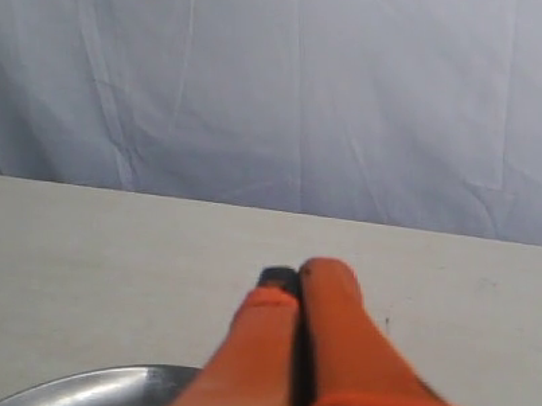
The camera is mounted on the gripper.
What depth does the camera see the point at (377, 35) at, in meters? Round it. Return JSON.
Answer:
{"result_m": 0.73}
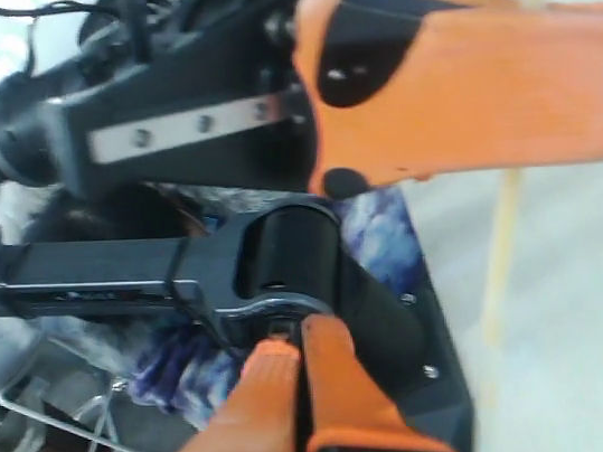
What depth does the camera see the point at (2, 310) at, in meters? Round it. Return JSON.
Answer:
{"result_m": 0.43}
